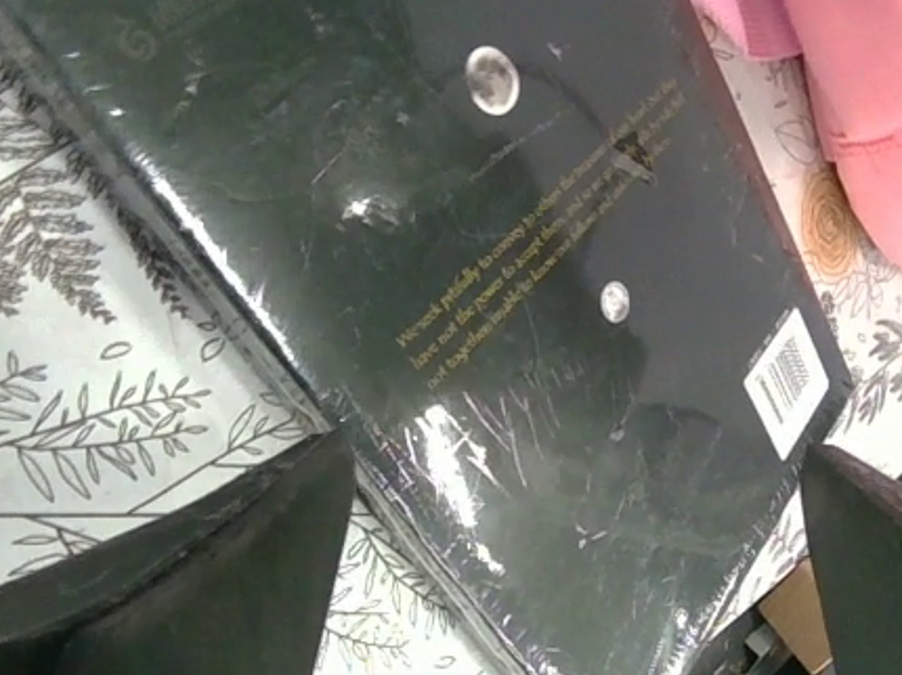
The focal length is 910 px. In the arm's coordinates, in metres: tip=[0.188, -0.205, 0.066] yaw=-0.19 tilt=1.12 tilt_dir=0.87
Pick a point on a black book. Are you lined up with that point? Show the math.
Black book: at (353, 34)
Going straight down, the gripper lands at: (422, 447)
Gap right in the image ≈ -0.017 m
Gap up in the image ≈ 0.078 m
Image right, in the arm's axes = (cos(yaw), sin(yaw)) = (cos(-0.19), sin(-0.19)) = (0.982, -0.189)
Image up, in the arm's axes = (-sin(yaw), cos(yaw)) = (0.189, 0.982)
Move = gap right × image right + gap up × image up = -0.017 × (0.982, -0.189) + 0.078 × (0.189, 0.982) = (-0.002, 0.080) m
Goal = tip + move = (0.188, -0.205) + (-0.002, 0.080) = (0.186, -0.125) m
Distance to move = √((-0.002)² + 0.080²) = 0.080 m
Lined up (within 0.02 m)? 0.080 ≥ 0.02, so no
